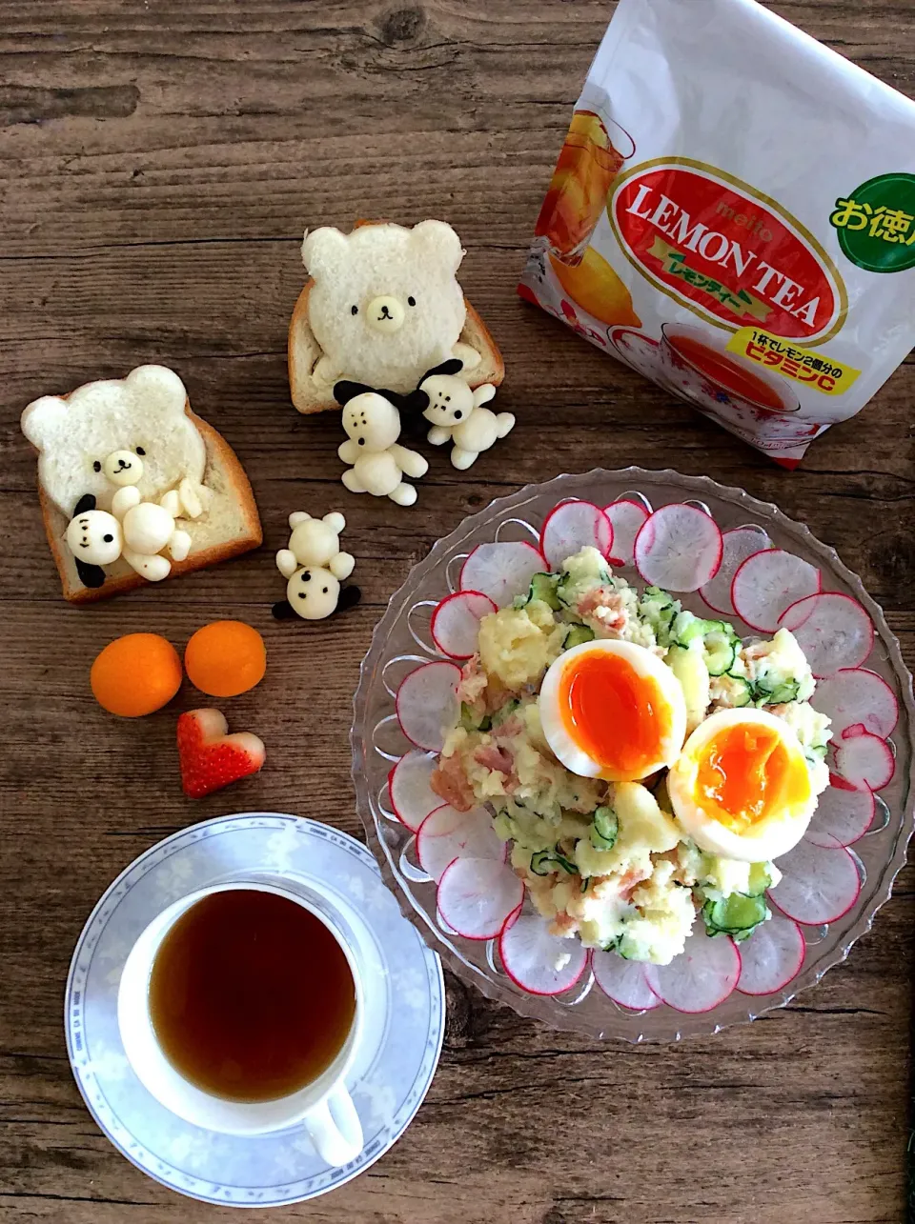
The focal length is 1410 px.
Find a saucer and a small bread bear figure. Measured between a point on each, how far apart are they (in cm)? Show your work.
Saucer: pixel (385, 1012), depth ≈ 51.7 cm
Small bread bear figure: pixel (130, 525), depth ≈ 52.8 cm
Difference across the image ≈ 20.3 cm
Depth difference = 52.8 − 51.7 = 1.1 cm
Distance = √(difference across the image² + depth difference²) = √(20.3² + 1.1²) = 20.3 cm
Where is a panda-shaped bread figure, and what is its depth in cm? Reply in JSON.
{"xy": [315, 570], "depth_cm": 53.8}
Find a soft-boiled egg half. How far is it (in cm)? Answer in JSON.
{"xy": [742, 786], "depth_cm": 43.2}
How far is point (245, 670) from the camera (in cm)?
53.0
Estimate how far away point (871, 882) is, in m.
0.473
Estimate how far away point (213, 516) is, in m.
0.544
